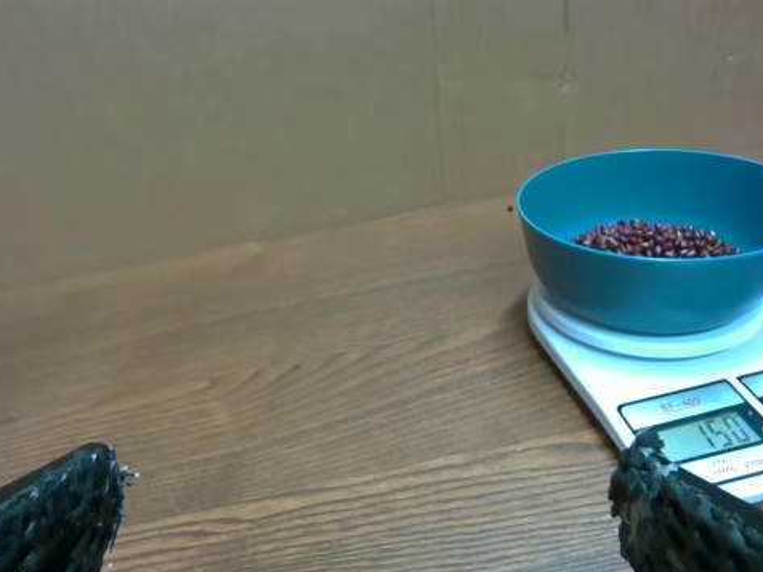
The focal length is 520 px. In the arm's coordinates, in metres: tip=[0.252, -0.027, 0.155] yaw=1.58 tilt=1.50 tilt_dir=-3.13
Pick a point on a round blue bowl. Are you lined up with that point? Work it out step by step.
Round blue bowl: at (720, 193)
Spot straight below the gripper: below the picture
Error right in the picture ≈ 0.233 m
Error up in the picture ≈ 0.280 m
Picture right, in the arm's axes = (cos(yaw), sin(yaw)) = (cos(1.58), sin(1.58)) = (-0.009, 1.000)
Picture up, in the arm's axes = (-sin(yaw), cos(yaw)) = (-1.000, -0.009)
Move = error right * picture right + error up * picture up = 0.233 * (-0.009, 1.000) + 0.280 * (-1.000, -0.009) = (-0.282, 0.230) m
New position = tip + move = (0.252, -0.027) + (-0.282, 0.230) = (-0.030, 0.203) m
Distance to move = sqrt((-0.282)^2 + 0.230^2) = 0.364 m
Lined up (within 0.02 m)? 0.364 >= 0.02, so no
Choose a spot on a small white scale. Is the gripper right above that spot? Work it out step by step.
Small white scale: at (760, 399)
Spot straight below the gripper: below the picture
Error right in the picture ≈ 0.191 m
Error up in the picture ≈ 0.144 m
Picture right, in the arm's axes = (cos(yaw), sin(yaw)) = (cos(1.58), sin(1.58)) = (-0.009, 1.000)
Picture up, in the arm's axes = (-sin(yaw), cos(yaw)) = (-1.000, -0.009)
Move = error right * picture right + error up * picture up = 0.191 * (-0.009, 1.000) + 0.144 * (-1.000, -0.009) = (-0.146, 0.190) m
New position = tip + move = (0.252, -0.027) + (-0.146, 0.190) = (0.106, 0.163) m
Distance to move = sqrt((-0.146)^2 + 0.190^2) = 0.240 m
Lined up (within 0.02 m)? 0.240 >= 0.02, so no
